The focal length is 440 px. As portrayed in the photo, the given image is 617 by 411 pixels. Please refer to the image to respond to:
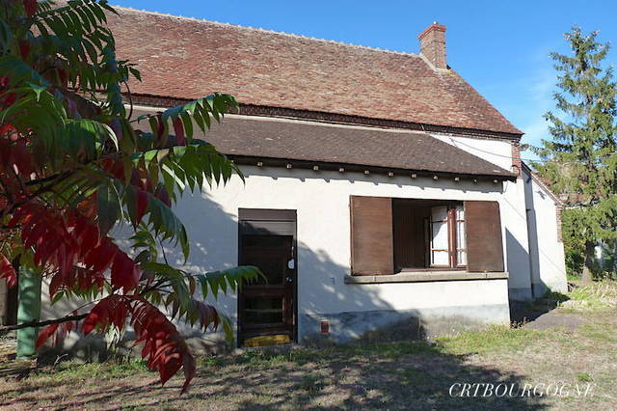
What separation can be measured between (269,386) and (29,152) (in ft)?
15.9

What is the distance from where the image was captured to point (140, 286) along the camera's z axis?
90.1 inches

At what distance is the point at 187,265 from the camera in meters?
7.45

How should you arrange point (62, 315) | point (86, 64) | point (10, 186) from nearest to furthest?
point (10, 186) → point (86, 64) → point (62, 315)

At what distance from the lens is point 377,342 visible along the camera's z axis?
838 centimetres

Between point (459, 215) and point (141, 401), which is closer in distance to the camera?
point (141, 401)

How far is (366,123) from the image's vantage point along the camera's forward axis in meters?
11.8

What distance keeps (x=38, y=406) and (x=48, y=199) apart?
3.94 m

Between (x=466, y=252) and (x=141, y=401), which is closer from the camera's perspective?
(x=141, y=401)

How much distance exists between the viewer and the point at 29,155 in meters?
1.87

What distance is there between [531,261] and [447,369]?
10.1m

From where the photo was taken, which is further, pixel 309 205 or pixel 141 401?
pixel 309 205

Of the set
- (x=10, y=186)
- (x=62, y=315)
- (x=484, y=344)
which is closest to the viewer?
(x=10, y=186)

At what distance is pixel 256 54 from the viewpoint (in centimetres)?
1328

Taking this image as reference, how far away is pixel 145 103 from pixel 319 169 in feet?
15.0

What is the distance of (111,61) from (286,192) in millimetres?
5621

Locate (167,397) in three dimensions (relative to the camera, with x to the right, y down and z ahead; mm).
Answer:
(-1747, 2367, 5387)

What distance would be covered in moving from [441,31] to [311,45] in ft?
16.0

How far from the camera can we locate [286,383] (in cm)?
597

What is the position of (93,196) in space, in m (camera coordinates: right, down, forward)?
(-1.00, -0.04, 2.04)

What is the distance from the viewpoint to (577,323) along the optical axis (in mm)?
10273

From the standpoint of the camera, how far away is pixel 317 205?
8.38 m

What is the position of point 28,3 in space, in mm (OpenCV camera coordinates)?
(-1642, -1184, 2553)
